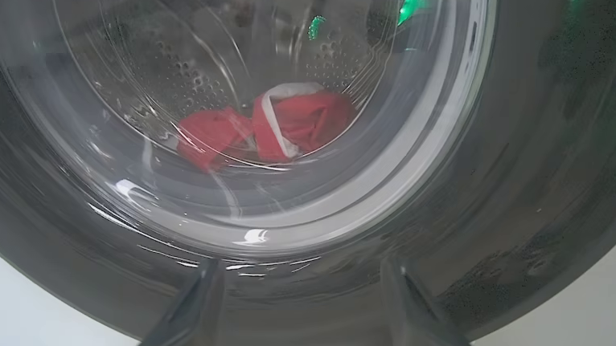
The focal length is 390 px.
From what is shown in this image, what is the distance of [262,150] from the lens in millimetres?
407

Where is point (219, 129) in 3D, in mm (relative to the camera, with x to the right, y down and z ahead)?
(-90, -42, 407)

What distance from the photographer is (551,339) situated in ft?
2.10

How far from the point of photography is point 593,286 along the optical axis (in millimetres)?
766

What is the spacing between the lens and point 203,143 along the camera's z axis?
403mm

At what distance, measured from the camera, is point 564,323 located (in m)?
0.68

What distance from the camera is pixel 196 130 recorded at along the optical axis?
40.4 centimetres

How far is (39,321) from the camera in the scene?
395 mm

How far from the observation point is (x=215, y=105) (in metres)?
0.41

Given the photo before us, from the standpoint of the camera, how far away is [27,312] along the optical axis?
388mm
